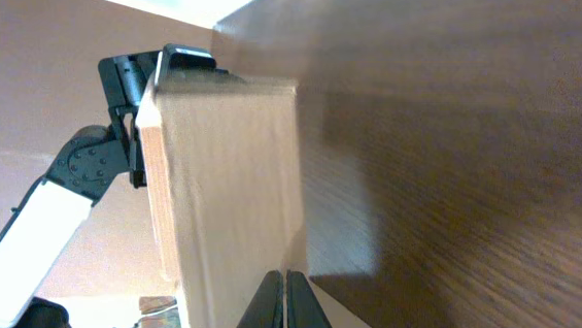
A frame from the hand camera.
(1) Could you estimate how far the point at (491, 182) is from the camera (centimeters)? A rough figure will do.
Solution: Roughly 18 centimeters.
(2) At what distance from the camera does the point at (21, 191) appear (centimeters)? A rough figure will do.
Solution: Roughly 73 centimeters.
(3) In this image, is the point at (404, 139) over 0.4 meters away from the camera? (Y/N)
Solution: N.
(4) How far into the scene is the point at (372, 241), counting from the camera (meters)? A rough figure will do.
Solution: Roughly 0.25 meters.
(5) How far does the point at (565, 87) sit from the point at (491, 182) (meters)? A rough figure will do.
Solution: Roughly 0.05 meters.
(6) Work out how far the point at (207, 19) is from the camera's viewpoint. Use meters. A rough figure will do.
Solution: Roughly 0.79 meters.
